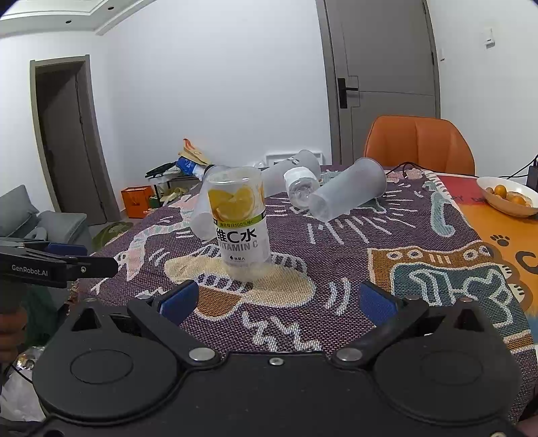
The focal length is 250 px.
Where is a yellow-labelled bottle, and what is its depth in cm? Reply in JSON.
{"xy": [236, 190], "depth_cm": 24.4}
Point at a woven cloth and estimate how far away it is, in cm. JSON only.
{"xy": [410, 240], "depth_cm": 32.9}
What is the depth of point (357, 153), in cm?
178.0
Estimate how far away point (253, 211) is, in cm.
26.1
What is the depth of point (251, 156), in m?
2.022
